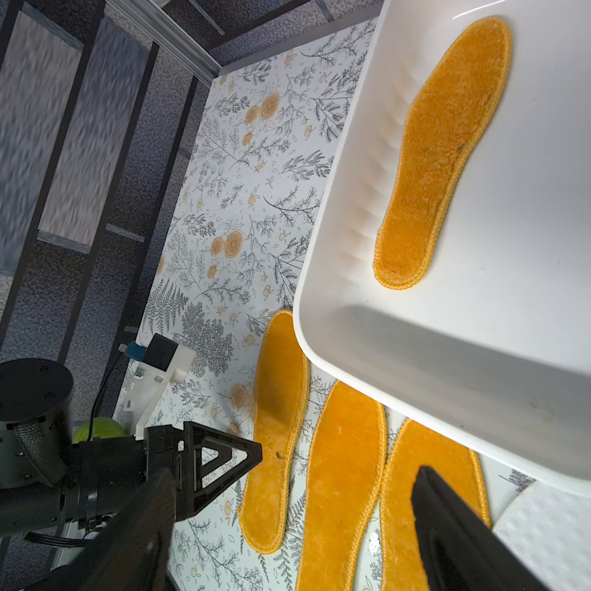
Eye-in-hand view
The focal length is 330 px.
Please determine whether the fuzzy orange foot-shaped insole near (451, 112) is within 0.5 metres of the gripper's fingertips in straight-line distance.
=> yes
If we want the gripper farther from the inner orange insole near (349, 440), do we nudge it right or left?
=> left
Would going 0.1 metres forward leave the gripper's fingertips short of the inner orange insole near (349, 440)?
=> yes
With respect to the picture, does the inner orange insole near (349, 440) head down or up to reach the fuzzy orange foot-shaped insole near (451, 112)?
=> up
